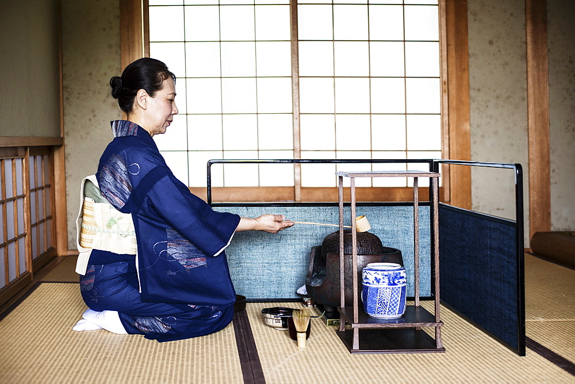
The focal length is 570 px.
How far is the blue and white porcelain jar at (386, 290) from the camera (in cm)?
241.0
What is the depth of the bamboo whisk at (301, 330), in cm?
242.2
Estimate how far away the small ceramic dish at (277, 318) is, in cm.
270.7
